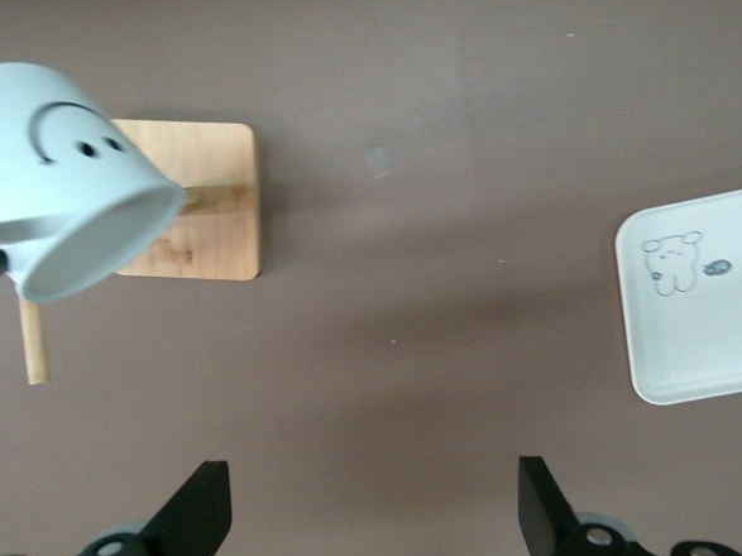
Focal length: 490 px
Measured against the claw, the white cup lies left.
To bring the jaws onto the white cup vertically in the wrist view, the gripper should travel 9.5 cm up.
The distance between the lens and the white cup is 22.9 cm.
